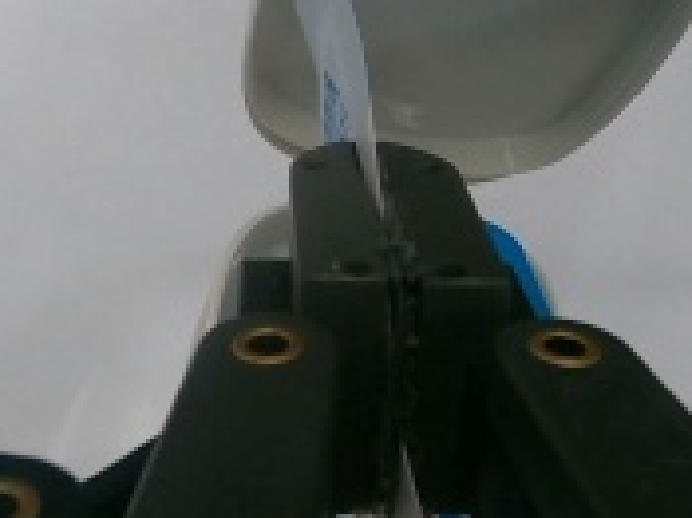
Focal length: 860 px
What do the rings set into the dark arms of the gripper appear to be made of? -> They appear to be made of a brass-coloured metal.
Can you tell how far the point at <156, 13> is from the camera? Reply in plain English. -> The depth is 13 in.
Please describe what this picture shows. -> A dark gripper with brass-coloured rings at its joints holds a thin white strip with blue markings over a pale surface, with a light grey, rounded object behind it.
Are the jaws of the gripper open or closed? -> Closed, or very nearly so.
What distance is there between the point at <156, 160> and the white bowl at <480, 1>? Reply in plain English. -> Around 7 in.
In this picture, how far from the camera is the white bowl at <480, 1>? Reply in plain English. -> It's about 6 in away.
